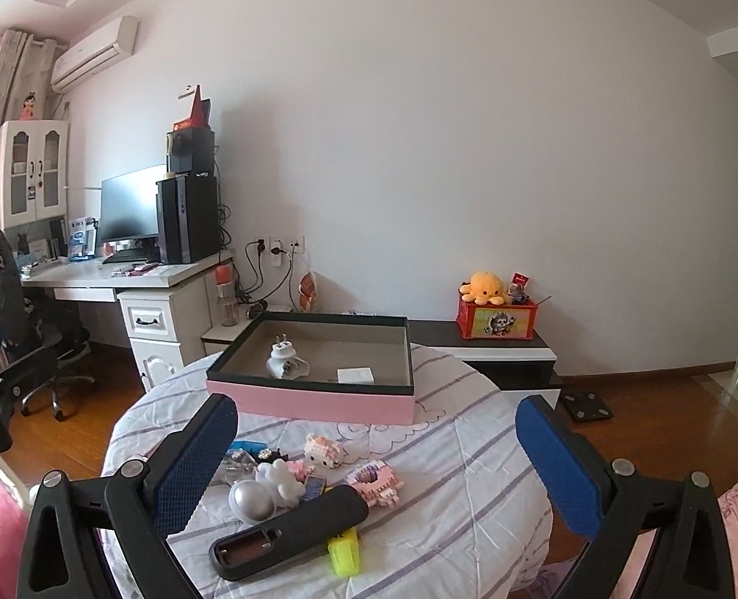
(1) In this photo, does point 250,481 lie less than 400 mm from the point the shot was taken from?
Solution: yes
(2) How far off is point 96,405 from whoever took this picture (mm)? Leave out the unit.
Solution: 1318
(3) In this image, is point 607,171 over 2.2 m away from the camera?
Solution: no
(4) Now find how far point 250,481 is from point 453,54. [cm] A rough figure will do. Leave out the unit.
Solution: 168
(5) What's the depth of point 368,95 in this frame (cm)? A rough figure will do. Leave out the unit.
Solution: 130
